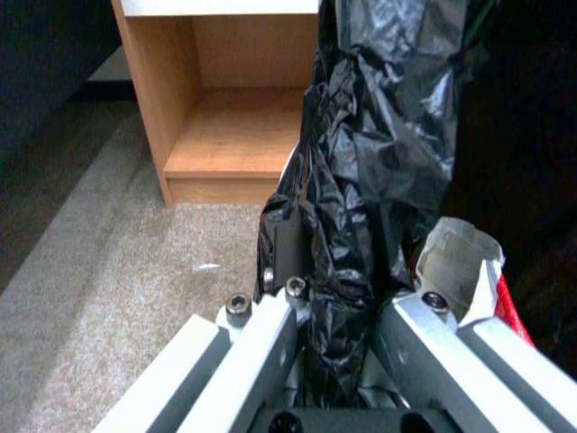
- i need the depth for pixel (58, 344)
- 0.445m
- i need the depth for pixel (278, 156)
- 0.622m
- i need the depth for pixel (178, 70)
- 0.645m
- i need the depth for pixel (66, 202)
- 0.641m
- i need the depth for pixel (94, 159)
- 0.736m
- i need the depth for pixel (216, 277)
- 0.517m
